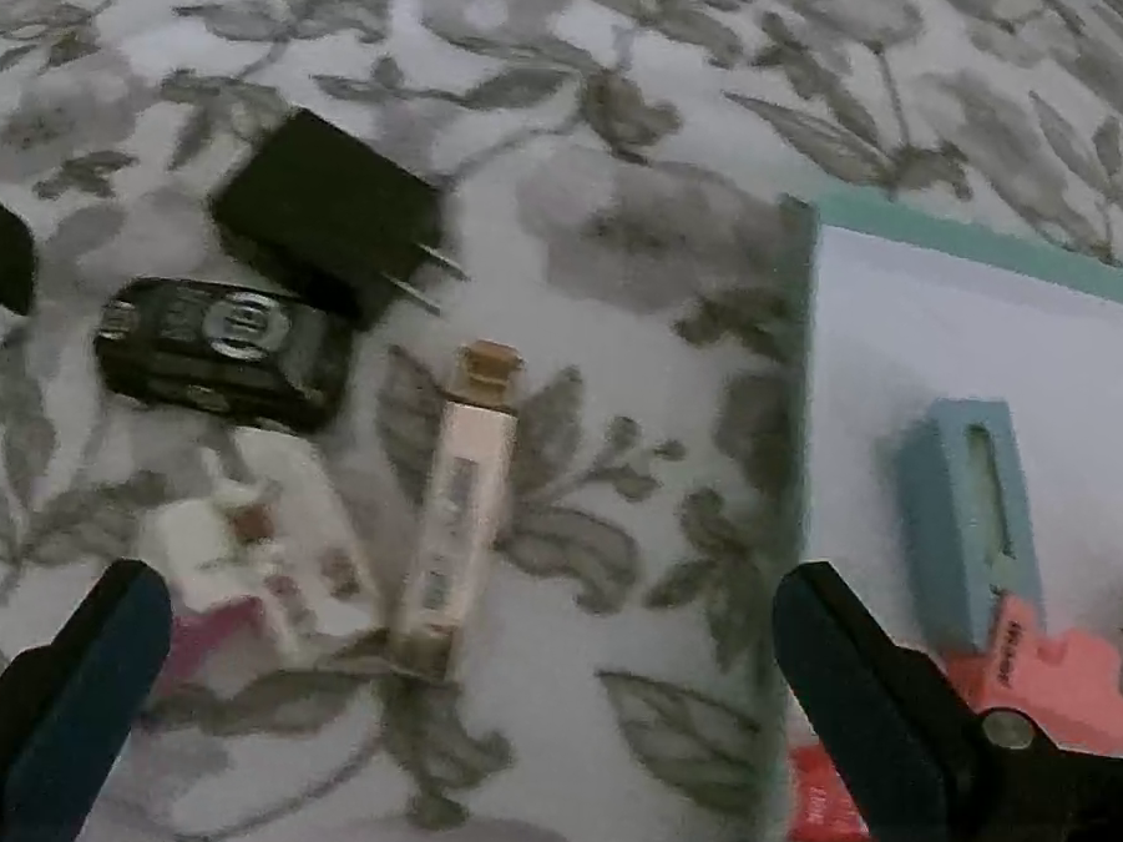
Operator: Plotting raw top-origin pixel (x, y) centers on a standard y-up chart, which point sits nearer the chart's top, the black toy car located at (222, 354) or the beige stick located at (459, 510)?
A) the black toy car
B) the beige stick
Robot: B
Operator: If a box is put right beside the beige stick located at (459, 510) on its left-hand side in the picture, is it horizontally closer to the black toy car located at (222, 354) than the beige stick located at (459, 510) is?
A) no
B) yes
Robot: B
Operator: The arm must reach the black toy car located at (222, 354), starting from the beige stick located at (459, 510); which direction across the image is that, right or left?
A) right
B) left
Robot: B
